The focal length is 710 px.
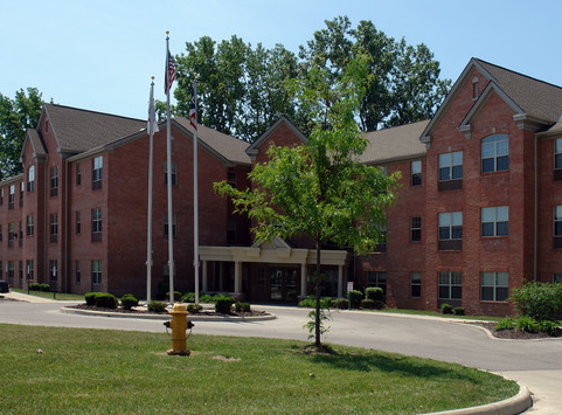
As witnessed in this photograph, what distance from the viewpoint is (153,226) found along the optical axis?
1778 inches

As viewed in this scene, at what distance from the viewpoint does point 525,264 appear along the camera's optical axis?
33415 mm

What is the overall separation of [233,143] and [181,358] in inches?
1642

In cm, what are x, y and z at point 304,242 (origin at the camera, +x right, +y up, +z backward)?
(153, -230, -4674)

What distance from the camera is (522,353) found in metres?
19.5

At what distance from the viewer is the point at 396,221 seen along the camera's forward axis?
4139 cm

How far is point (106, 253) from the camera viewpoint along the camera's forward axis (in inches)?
1709

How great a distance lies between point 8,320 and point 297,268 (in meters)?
23.3

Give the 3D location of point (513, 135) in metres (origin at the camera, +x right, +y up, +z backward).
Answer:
(11.19, 3.49, -34.02)

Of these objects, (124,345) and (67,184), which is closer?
(124,345)

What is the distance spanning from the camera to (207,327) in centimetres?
2388

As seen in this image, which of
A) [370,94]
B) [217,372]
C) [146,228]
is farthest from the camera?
[370,94]

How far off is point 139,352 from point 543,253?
24.8m

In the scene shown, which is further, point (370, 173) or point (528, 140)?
point (528, 140)

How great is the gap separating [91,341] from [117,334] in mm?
2210

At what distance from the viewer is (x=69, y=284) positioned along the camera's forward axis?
4830 cm

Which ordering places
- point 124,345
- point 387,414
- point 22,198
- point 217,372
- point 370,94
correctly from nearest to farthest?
point 387,414 < point 217,372 < point 124,345 < point 22,198 < point 370,94

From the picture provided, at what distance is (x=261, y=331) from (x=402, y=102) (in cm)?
5164

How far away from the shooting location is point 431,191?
38.6 meters

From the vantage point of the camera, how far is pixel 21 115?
242 ft

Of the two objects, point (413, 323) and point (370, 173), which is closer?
point (370, 173)

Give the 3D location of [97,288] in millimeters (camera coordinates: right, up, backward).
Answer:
(-11391, -5008, -44715)

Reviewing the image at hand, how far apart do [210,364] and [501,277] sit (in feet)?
82.5
